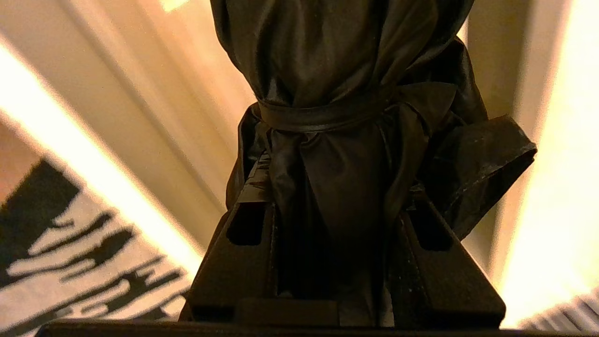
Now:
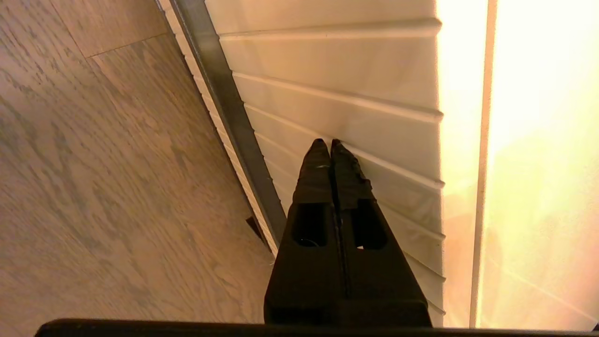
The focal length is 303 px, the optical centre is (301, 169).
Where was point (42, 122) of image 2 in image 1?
out of view
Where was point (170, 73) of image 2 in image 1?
out of view
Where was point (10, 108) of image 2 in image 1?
out of view
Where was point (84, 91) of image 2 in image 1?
out of view
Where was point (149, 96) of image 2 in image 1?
out of view
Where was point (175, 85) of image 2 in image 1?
out of view
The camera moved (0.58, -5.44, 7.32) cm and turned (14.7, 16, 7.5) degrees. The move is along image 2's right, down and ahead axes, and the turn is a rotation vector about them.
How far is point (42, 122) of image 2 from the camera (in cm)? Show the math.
Same point in image 1: out of view, so can't triangulate
Depth by eye ≈ 36.4 cm
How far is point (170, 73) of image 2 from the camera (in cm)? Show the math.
Same point in image 1: out of view, so can't triangulate
Depth by eye ≈ 43.4 cm
